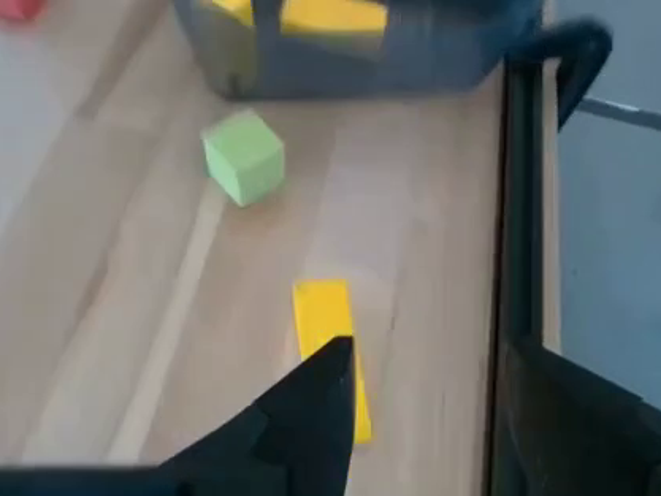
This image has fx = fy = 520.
1. If the photo were a map with north at the top, would the yellow block near column 322, row 311 be south of the small light green block near column 244, row 151?
yes
2. A graduated filter darkens the photo progressively toward its top edge. Which of the yellow block near column 322, row 311 or the small light green block near column 244, row 151 gets darkened more?
the small light green block
